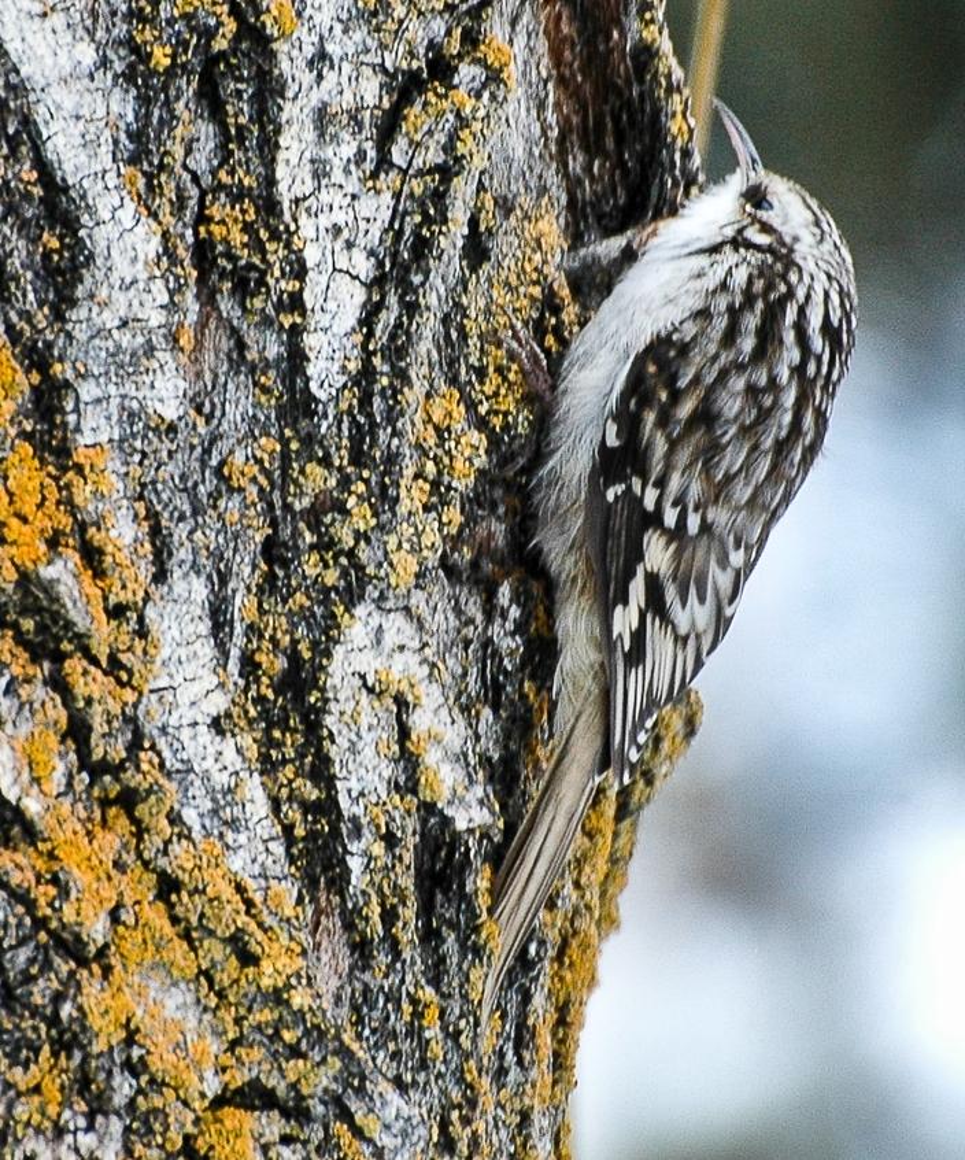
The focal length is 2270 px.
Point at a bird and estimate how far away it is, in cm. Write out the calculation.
Pixel: (675, 479)
Endpoints: (483, 1013), (777, 177)
Apparent span = sqrt((777 - 483)^2 + (1013 - 177)^2) = 886 px
True span ≈ 12.0 cm
Distance = focal length * true span / apparent span = 2270 * 12.0 / 886 = 30.7 cm
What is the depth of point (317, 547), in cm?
25.1
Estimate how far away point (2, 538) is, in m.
0.23
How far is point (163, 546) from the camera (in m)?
0.24
